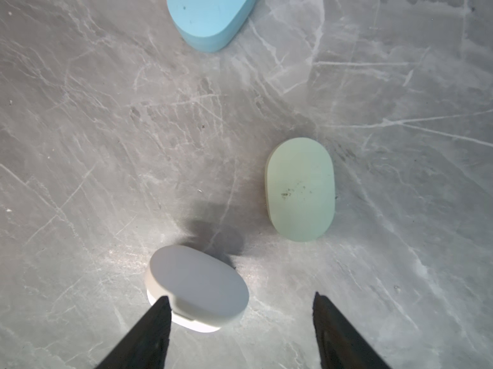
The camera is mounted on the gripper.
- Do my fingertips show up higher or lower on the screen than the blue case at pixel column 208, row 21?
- The fingertips are lower in the photo.
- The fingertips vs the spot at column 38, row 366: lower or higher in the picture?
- In the picture, the fingertips appear higher than the spot at column 38, row 366.
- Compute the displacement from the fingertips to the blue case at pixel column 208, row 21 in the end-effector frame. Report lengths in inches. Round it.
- 1in left, 4in up and 3in forward in the hand's frame.
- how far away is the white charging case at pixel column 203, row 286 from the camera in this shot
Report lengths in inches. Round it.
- 5in.
